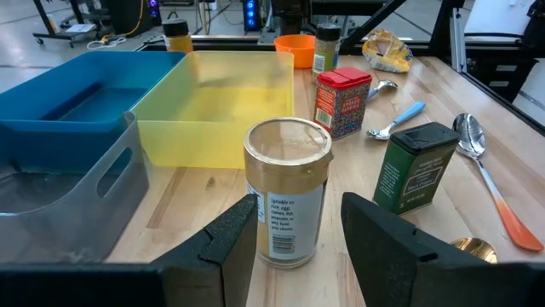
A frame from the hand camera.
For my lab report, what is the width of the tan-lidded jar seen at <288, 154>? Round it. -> 5 centimeters.
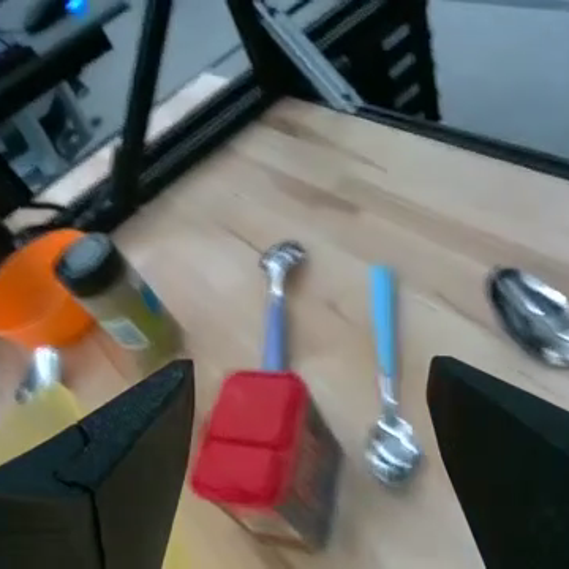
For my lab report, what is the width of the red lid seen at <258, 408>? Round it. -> 4 centimeters.
